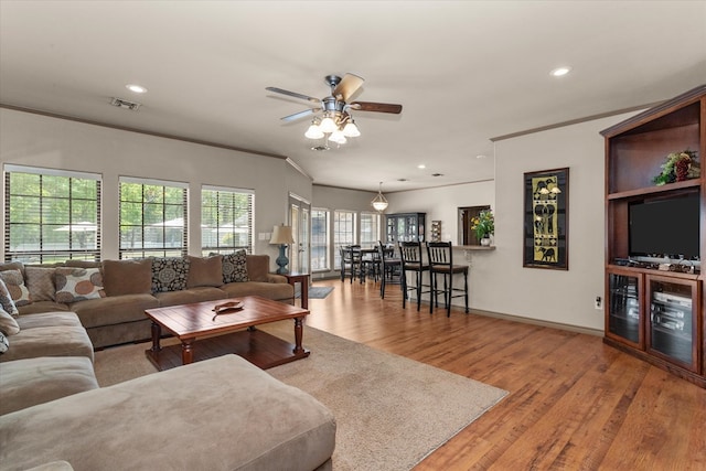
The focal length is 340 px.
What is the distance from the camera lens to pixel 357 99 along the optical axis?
3518mm

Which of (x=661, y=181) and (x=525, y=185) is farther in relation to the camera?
(x=525, y=185)

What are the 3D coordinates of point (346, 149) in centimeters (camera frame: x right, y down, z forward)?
(-10, -139, 552)

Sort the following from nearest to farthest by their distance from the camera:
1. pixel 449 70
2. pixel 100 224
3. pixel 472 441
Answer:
pixel 472 441 → pixel 449 70 → pixel 100 224

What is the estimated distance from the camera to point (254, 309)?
346 cm

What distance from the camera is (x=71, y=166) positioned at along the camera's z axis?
13.5 feet

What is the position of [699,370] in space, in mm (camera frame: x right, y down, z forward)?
(2704, 1049, 2660)

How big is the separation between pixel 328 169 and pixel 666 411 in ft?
20.0

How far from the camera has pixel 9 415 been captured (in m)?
1.35

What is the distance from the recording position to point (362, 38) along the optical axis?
7.88 feet

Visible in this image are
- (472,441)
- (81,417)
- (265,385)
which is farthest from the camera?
(472,441)

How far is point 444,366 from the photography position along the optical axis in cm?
305

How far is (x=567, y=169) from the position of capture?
4.23 meters

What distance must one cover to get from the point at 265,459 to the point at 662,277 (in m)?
3.56

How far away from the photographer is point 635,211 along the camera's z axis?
3551mm

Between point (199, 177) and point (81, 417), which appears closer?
point (81, 417)

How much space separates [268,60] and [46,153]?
3155 millimetres

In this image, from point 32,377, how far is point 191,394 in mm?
1020

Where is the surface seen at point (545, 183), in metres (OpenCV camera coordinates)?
(2.51, -0.68, 4.45)

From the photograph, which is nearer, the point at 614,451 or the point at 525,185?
the point at 614,451

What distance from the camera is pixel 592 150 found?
159 inches

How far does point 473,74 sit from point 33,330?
4.07 m

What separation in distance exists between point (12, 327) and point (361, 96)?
3372 mm
